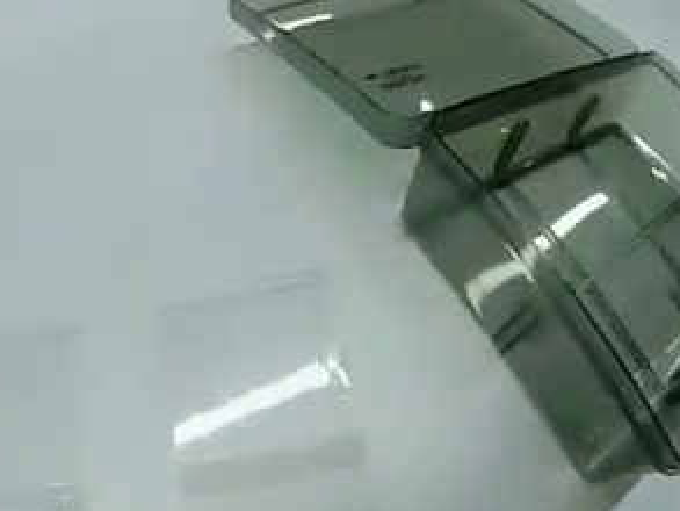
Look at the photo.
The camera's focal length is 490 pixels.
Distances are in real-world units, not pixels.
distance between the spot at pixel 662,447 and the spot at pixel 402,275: 9.5 cm
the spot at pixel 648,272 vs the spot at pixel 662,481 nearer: The spot at pixel 662,481
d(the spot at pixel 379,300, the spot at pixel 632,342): 9.7 cm
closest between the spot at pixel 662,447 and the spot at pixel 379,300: The spot at pixel 662,447
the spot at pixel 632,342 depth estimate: 15.5 cm
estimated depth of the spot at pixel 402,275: 15.8 cm
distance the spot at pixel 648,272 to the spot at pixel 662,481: 8.3 cm
